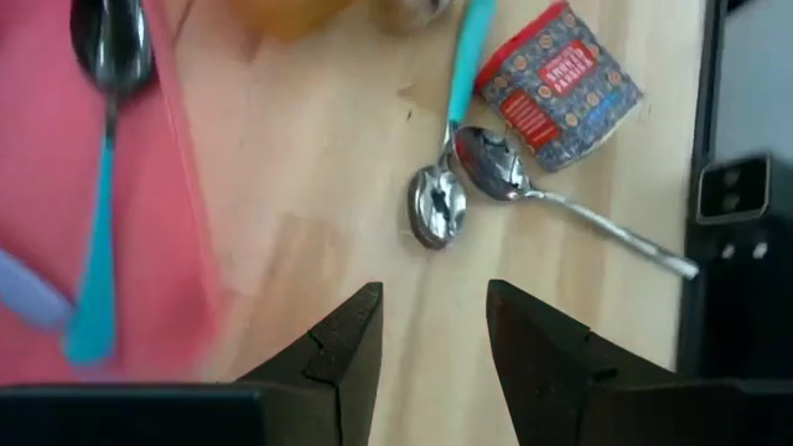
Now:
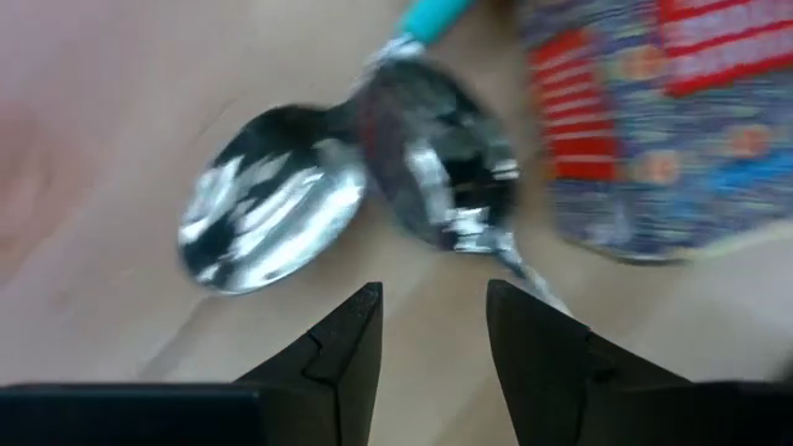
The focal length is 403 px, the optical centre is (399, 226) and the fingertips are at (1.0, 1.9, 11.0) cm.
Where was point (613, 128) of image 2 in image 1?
[547, 116]
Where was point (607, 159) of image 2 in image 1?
[551, 128]
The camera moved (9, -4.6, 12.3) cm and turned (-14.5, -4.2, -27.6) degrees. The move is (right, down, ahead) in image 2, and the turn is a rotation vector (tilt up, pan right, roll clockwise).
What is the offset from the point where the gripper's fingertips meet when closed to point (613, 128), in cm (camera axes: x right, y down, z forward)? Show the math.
Same point in image 1: (547, 116)
Lens distortion: small
Corrected for the turn = (547, 116) rotated by (14.5, 4.2, 27.6) degrees = (659, 97)
Parallax in x = 659 - 613 = 46 px
Pixels from centre = 659 - 399 = 260 px
Depth = (focal length · move right - pixels from centre · move ahead) / parallax = (403 · 9 - 260 · 12.3) / 46 = (3627 - 3198) / 46 = 429 / 46 = 9.3 cm
Right of the camera = (x - centre x) · depth / focal length = (613 - 399) · 9.3 / 403 = 4.9 cm
Down from the camera = (y - centre y) · depth / focal length = (128 - 226) · 9.3 / 403 = -2.3 cm
Offset = (right, down, depth) - fingertips = (4.9, -2.3, 9.3) - (1.0, 1.9, 11.0) = (3.9, -4.2, -1.7) cm
Between the fingers? no
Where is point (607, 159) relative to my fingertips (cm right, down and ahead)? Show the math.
Same point in image 1: (551, 128)
Lens distortion: small
Corrected for the turn = (551, 128) rotated by (14.5, 4.2, 27.6) degrees = (655, 112)
Parallax in x = 655 - 607 = 48 px
Pixels from centre = 655 - 399 = 256 px
Depth = (focal length · move right - pixels from centre · move ahead) / parallax = (403 · 9 - 256 · 12.3) / 48 = (3627 - 3148.8) / 48 = 478.2 / 48 = 10.0 cm
Right of the camera = (x - centre x) · depth / focal length = (607 - 399) · 10.0 / 403 = 5.2 cm
Down from the camera = (y - centre y) · depth / focal length = (159 - 226) · 10.0 / 403 = -1.7 cm
Offset = (right, down, depth) - fingertips = (5.2, -1.7, 10.0) - (1.0, 1.9, 11.0) = (4.2, -3.6, -1.0) cm
Between the fingers? no
